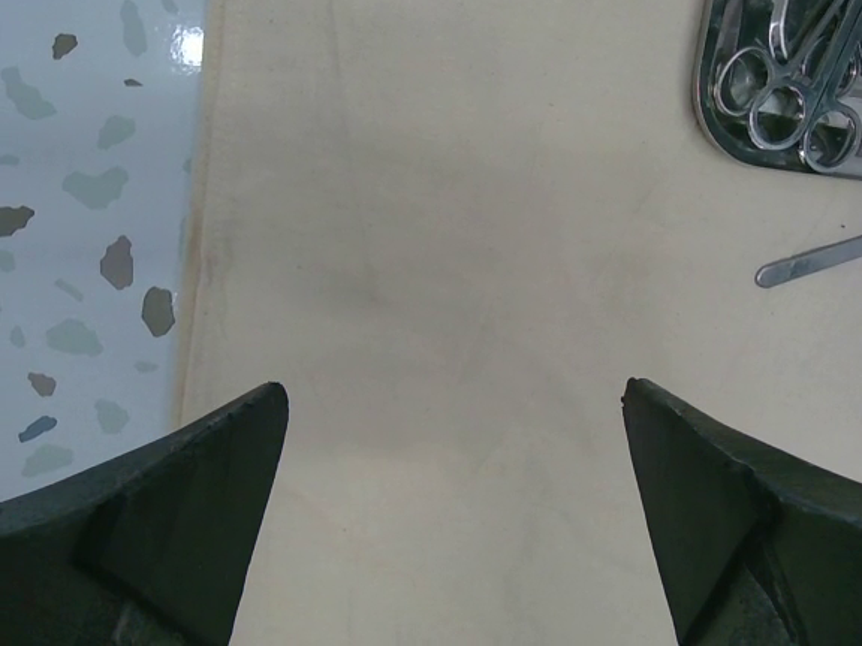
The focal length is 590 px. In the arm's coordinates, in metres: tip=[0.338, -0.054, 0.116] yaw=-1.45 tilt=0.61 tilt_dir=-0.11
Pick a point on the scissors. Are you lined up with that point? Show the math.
Scissors: at (802, 88)
Spot straight below the gripper: (427, 289)
Offset right in the picture: about 0.159 m
Offset up in the picture: about 0.083 m
Picture right, in the arm's axes = (cos(yaw), sin(yaw)) = (cos(-1.45), sin(-1.45)) = (0.121, -0.993)
Picture up, in the arm's axes = (-sin(yaw), cos(yaw)) = (0.993, 0.121)
Move = offset right * picture right + offset up * picture up = 0.159 * (0.121, -0.993) + 0.083 * (0.993, 0.121) = (0.102, -0.148) m
New position = tip + move = (0.338, -0.054) + (0.102, -0.148) = (0.440, -0.202) m
Distance to move = sqrt(0.102^2 + (-0.148)^2) = 0.180 m
Lined up (within 0.02 m)? 0.180 >= 0.02, so no
